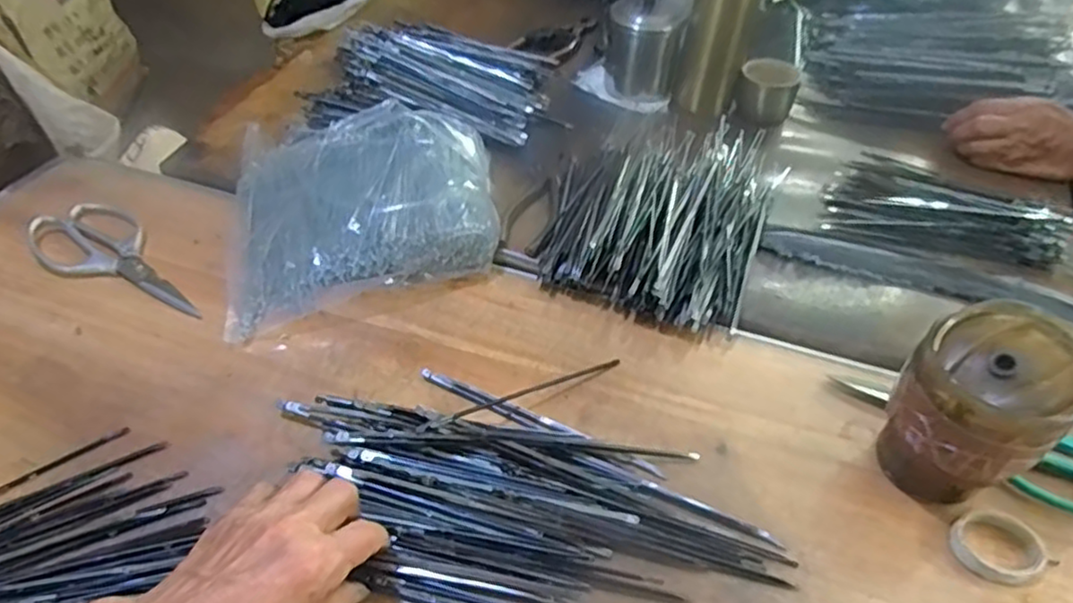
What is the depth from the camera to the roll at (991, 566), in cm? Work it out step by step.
Edge pixels: (950, 524), (1046, 570)
Physical span parallel to the image plane ≈ 6.4 cm
Apparent span = √((1046 − 950)² + (570 − 524)²) = 106 px
Focal length ≈ 680 px
Distance from the camera = focal length × physical span / apparent span = 680 × 6.4 / 106 = 41.1 cm
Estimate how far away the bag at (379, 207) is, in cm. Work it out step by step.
Edge pixels: (231, 246), (491, 178)
Physical span parallel to the image plane ≈ 23.6 cm
Apparent span = √((491 − 231)² + (246 − 178)²) = 269 px
Distance from the camera = focal length × physical span / apparent span = 680 × 23.6 / 269 = 59.7 cm
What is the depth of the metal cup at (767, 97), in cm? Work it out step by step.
Edge pixels: (767, 57), (767, 129)
Physical span parallel to the image plane ≈ 7.9 cm
Apparent span = 129 − 57 = 72 px
Distance from the camera = focal length × physical span / apparent span = 680 × 7.9 / 72 = 74.6 cm
